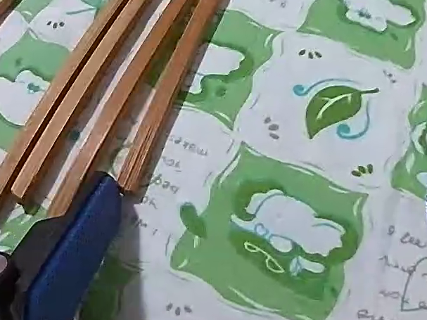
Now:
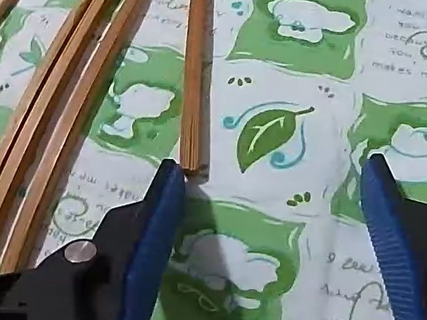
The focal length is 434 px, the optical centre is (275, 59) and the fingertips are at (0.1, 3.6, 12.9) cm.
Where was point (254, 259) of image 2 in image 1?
[320, 224]
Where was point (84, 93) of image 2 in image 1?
[153, 44]
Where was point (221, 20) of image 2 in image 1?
out of view
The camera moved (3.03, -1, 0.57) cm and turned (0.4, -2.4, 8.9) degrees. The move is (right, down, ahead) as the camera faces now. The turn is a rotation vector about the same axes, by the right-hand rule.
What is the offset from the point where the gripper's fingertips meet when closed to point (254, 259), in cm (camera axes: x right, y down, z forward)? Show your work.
Match in image 1: (320, 224)
Lens distortion: significant, but it mostly cancels in the depth
Corrected for the turn = (320, 224) rotated by (-0.4, 2.4, -8.9) degrees = (364, 218)
Shift in x = 364 - 254 = 110 px
Pixels from centre = 364 - 275 = 89 px
Depth = (focal length * move right - pixels from centre * move ahead) / shift = (434 * 3.03 - 89 * 0.57) / 110 = (1315.02 - 50.73) / 110 = 1264.29 / 110 = 11.5 cm
Right of the camera ~ -0.6 cm
Down from the camera ~ 5.7 cm
From the fingertips = (right, down, depth) - fingertips = (-0.6, 5.7, 11.5) - (0.1, 3.6, 12.9) = (-0.7, 2.1, -1.4) cm
Between the fingers? maybe
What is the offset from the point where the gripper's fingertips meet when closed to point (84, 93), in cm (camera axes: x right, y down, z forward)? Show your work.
Match in image 1: (153, 44)
Lens distortion: too large to triangulate
Depth ~ 14.3 cm
Right of the camera ~ -6.8 cm
Down from the camera ~ 1.2 cm
From the fingertips = (right, down, depth) - fingertips = (-6.8, 1.2, 14.3) - (0.1, 3.6, 12.9) = (-6.9, -2.4, 1.4) cm
Between the fingers? no
